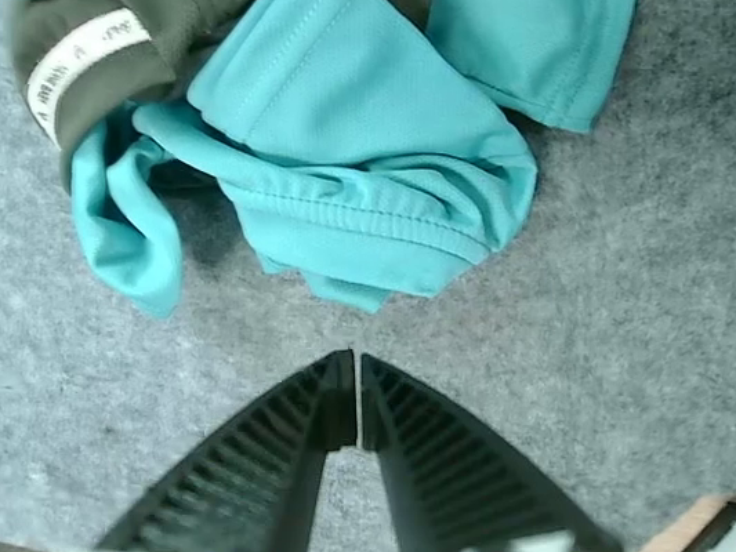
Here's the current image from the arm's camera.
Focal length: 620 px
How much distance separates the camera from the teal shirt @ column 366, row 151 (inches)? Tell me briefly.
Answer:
I'd estimate 8 inches.
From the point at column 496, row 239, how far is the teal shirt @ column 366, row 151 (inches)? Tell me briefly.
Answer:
~2 inches
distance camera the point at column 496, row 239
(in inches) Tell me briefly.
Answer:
Roughly 9 inches.
